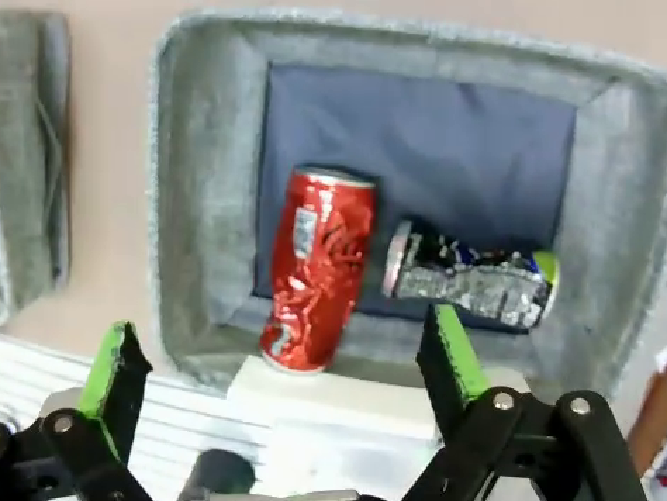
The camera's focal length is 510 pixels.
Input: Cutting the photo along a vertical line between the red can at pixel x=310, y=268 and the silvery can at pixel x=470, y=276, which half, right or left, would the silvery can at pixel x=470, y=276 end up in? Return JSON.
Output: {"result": "right"}
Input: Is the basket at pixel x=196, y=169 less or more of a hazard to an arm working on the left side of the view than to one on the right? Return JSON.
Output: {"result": "more"}
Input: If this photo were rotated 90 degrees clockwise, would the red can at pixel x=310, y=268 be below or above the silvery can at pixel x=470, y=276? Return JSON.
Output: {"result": "above"}
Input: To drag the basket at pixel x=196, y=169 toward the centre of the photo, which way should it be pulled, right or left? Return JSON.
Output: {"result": "right"}
